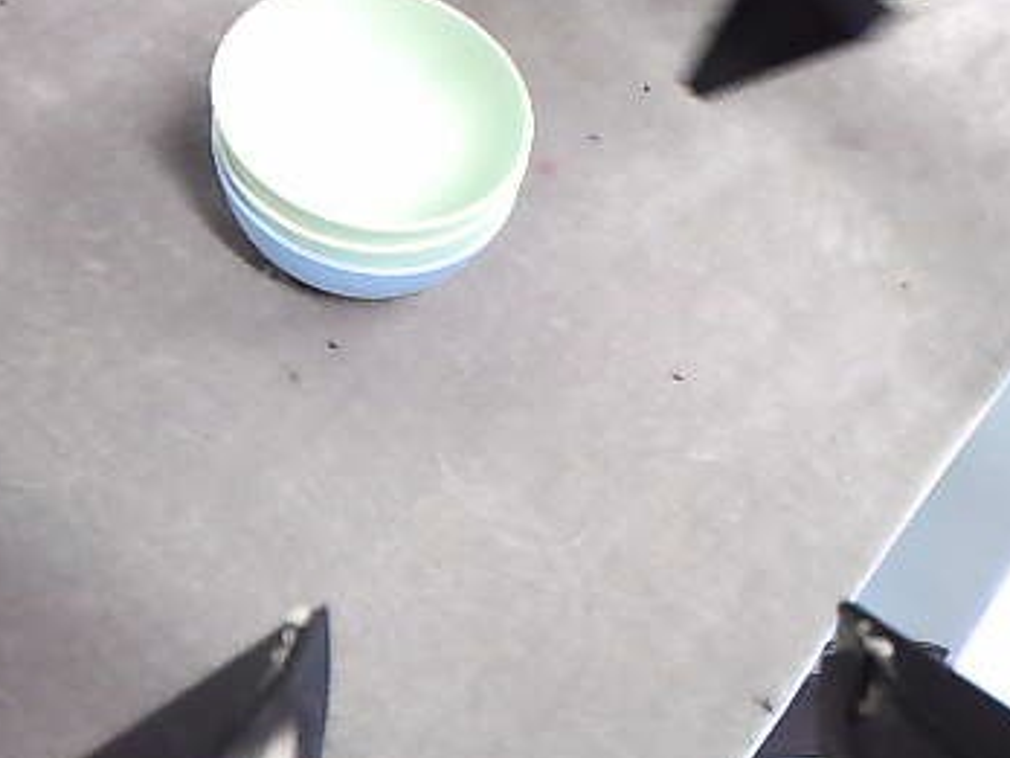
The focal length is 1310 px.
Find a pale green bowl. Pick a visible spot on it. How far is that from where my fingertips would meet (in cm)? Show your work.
Where the fingertips would meet: pixel (578, 651), depth ≈ 13.3 cm
Pale green bowl: pixel (372, 114), depth ≈ 62.6 cm
Forward = object depth - fingertip depth = 62.6 - 13.3 = 49.3 cm
Right of the fingertips ≈ -9.8 cm
Down from the fingertips ≈ -15.6 cm
Total distance = √(forward² + right² + down²) = √(49.3² + (-9.8)² + (-15.6)²) = 52.6 cm
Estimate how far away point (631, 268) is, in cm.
67.1
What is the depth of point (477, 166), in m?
0.622
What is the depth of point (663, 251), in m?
0.682
